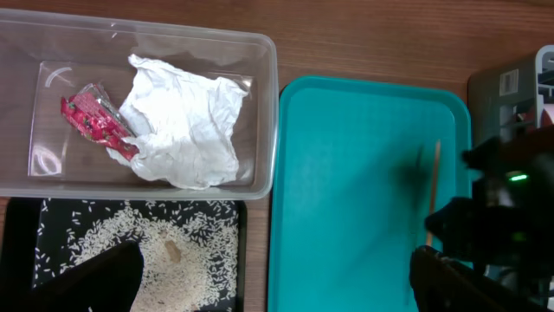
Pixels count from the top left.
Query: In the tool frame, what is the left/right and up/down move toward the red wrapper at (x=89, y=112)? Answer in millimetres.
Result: 233 millimetres left, then 30 millimetres down.
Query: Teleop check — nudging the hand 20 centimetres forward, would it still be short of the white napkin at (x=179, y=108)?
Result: Yes.
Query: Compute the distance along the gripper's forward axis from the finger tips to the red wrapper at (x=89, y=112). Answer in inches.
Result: Around 10.3 inches.
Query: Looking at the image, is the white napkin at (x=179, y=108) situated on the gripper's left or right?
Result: Left.
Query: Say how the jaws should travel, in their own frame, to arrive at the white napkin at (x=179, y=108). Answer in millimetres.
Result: 131 millimetres left, then 35 millimetres down, then 292 millimetres forward.
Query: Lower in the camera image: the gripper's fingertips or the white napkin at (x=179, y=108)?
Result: The gripper's fingertips.
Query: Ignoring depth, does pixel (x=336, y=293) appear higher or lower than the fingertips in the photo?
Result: Lower.
